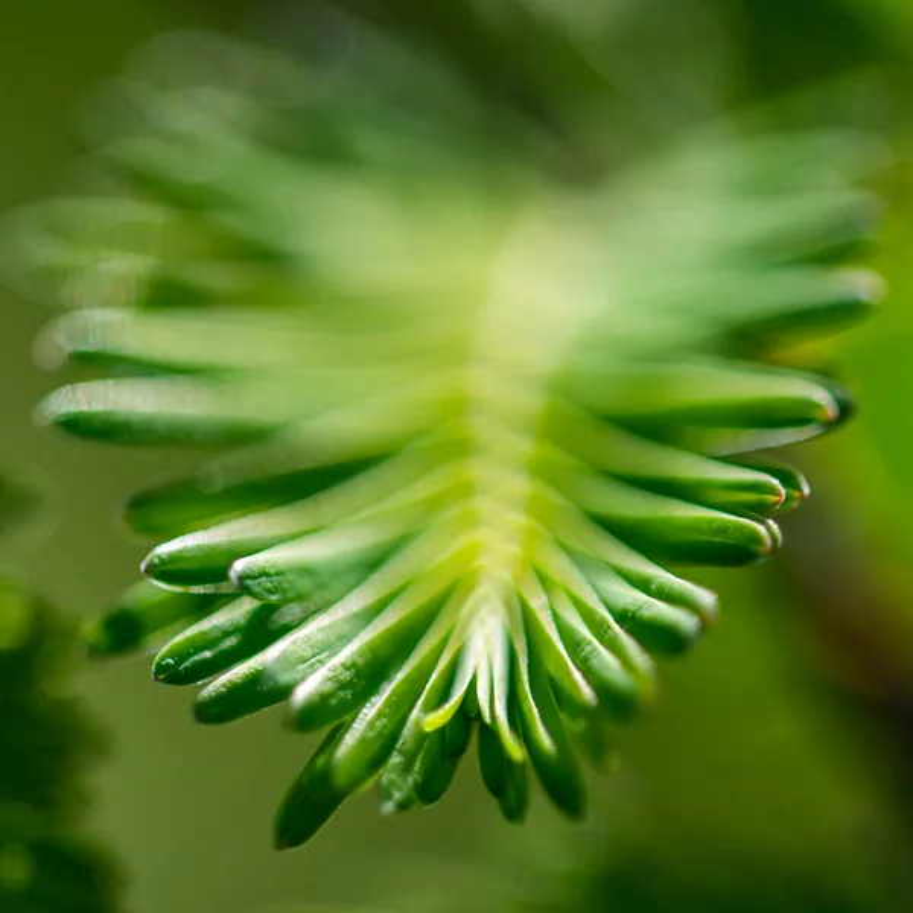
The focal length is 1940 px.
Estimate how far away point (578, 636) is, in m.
0.058
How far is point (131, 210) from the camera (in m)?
0.085
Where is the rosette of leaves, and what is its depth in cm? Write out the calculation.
Pixel: (442, 397)
Edge pixels: (46, 355), (837, 422)
Size in pixels = sqrt((837 - 46)^2 + (422 - 355)^2) = 794 px
True size: about 3.0 cm
Distance = focal length * true size / size in pixels = 1940 * 3.0 / 794 = 7.3 cm
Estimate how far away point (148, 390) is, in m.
0.068
